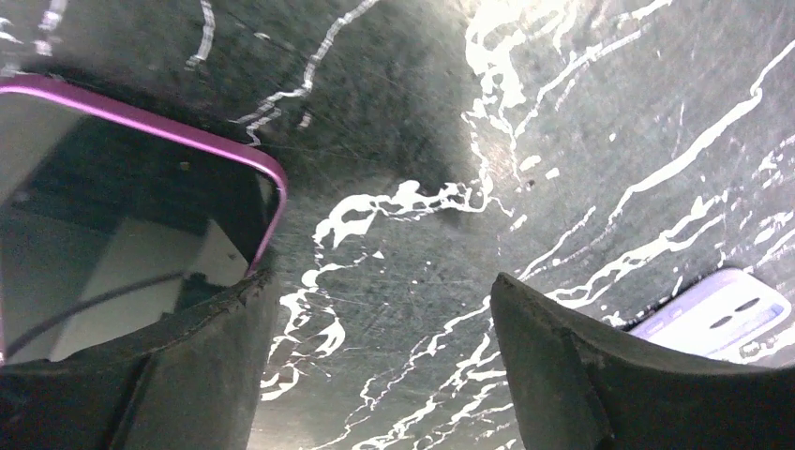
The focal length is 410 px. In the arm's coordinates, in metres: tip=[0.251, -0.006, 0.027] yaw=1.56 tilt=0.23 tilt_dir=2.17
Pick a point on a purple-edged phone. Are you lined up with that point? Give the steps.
Purple-edged phone: pixel (142, 202)
Going straight down, the gripper lands at: (378, 254)
Error right in the image ≈ -0.068 m
Error up in the image ≈ 0.042 m
Image right, in the arm's axes = (cos(yaw), sin(yaw)) = (cos(1.56), sin(1.56)) = (0.011, 1.000)
Image up, in the arm's axes = (-sin(yaw), cos(yaw)) = (-1.000, 0.011)
Move = error right * image right + error up * image up = -0.068 * (0.011, 1.000) + 0.042 * (-1.000, 0.011) = (-0.043, -0.068) m
Goal = tip + move = (0.251, -0.006) + (-0.043, -0.068) = (0.208, -0.074) m
Length of the move = sqrt((-0.043)^2 + (-0.068)^2) = 0.080 m
Lined up (within 0.02 m)? 0.080 >= 0.02, so no
